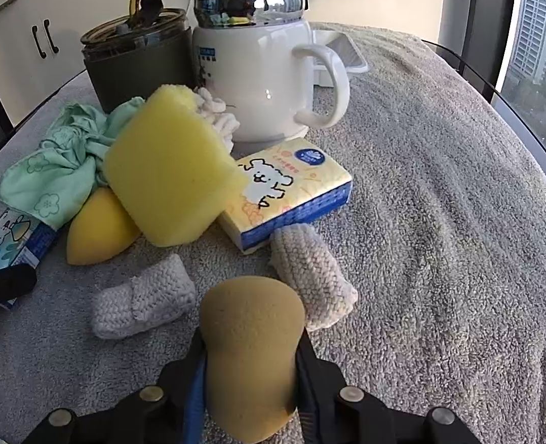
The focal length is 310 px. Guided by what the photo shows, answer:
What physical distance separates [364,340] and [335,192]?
0.08 meters

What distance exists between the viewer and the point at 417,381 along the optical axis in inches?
4.62

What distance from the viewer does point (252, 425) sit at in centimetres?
8.2

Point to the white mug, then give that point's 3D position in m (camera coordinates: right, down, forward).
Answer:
(259, 78), at (-0.008, -0.094, 0.188)

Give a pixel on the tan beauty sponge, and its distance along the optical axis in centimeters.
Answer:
(251,347), 8.7 centimeters

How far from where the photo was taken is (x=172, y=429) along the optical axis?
60mm

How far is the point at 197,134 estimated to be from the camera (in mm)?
136

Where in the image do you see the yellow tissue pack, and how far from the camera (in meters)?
(289, 197), 0.160 meters

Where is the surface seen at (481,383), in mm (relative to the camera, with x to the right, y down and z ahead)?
(106, 74, 112)

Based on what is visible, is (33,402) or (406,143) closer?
(33,402)

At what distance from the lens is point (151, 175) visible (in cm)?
13.8

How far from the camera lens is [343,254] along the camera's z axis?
6.56 inches

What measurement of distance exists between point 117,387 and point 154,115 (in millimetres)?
134

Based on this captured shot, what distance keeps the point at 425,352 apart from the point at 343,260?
66mm

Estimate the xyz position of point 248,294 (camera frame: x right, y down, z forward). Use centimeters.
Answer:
(-0.8, 2.3, 9.7)

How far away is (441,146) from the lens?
24.2cm

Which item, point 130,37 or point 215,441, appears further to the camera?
point 130,37

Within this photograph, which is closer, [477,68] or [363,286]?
[363,286]

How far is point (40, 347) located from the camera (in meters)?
0.13

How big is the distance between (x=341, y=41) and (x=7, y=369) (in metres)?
0.52
